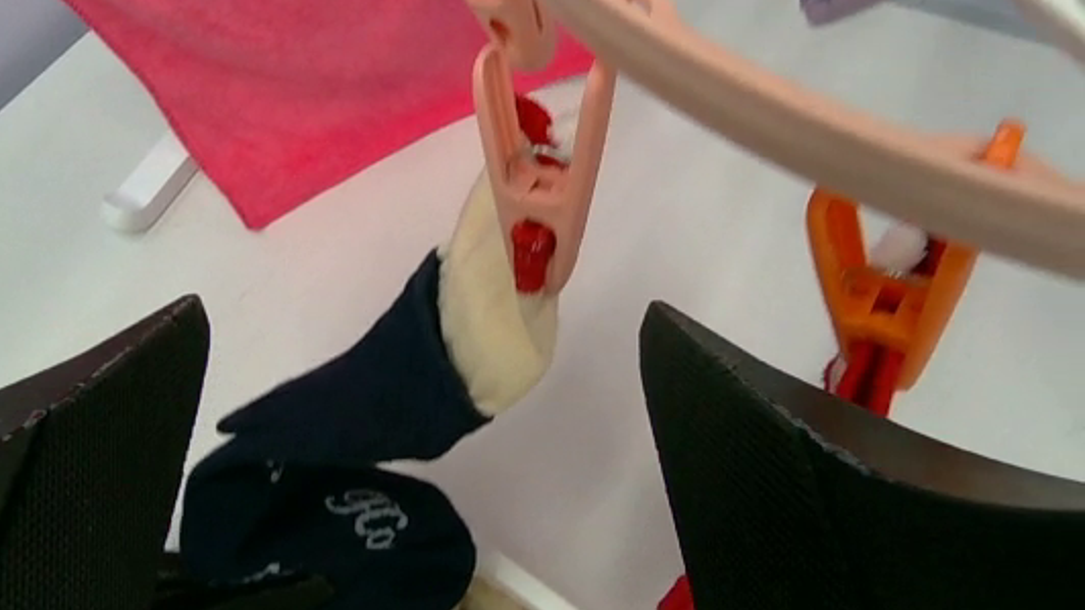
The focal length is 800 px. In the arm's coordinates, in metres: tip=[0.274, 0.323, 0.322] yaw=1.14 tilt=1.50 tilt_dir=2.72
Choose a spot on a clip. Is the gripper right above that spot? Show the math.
Clip: at (525, 170)
Going straight down, the gripper lands at: (526, 574)
Offset right in the picture ~ 0.020 m
Offset up in the picture ~ 0.052 m
Picture right, in the arm's axes = (cos(yaw), sin(yaw)) = (cos(1.14), sin(1.14)) = (0.418, 0.909)
Picture up, in the arm's axes = (-sin(yaw), cos(yaw)) = (-0.909, 0.418)
Move = offset right * picture right + offset up * picture up = 0.020 * (0.418, 0.909) + 0.052 * (-0.909, 0.418) = (-0.039, 0.040) m
Target = tip + move = (0.274, 0.323) + (-0.039, 0.040) = (0.235, 0.363) m
Distance to move = sqrt((-0.039)**2 + 0.040**2) = 0.056 m
Lined up (within 0.02 m)? 0.056 >= 0.02, so no
